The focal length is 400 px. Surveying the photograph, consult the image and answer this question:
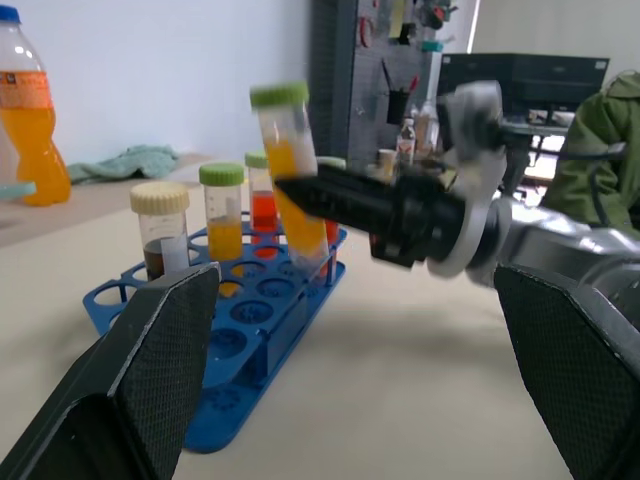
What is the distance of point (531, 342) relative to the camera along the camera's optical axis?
83 mm

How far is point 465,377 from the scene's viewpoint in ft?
0.878

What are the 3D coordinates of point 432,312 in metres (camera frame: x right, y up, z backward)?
(0.096, -0.061, -0.341)

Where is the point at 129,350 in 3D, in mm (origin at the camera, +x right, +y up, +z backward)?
(-30, -17, -61)

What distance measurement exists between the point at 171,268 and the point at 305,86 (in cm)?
14.2

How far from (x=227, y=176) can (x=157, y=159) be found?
0.508 metres

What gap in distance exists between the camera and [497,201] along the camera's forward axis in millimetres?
275

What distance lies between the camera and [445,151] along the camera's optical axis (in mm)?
270

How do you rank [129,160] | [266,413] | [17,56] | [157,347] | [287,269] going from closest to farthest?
[157,347] < [266,413] < [287,269] < [17,56] < [129,160]

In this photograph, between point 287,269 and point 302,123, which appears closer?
point 302,123

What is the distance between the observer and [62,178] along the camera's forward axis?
56.3 cm

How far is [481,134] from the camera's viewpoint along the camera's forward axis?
24.7 centimetres

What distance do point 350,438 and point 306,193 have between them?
147 mm

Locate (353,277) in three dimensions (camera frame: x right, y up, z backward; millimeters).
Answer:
(32, -36, -398)

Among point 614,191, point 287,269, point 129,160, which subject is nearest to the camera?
point 287,269

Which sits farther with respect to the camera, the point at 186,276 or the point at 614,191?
the point at 614,191

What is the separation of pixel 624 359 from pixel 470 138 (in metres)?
0.213

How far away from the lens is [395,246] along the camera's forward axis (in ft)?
0.850

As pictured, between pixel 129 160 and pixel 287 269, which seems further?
pixel 129 160

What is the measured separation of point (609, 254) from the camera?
0.799ft

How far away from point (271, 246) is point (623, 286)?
10.20 inches

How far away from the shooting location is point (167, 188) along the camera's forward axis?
0.244 meters

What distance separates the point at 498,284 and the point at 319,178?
0.168 meters
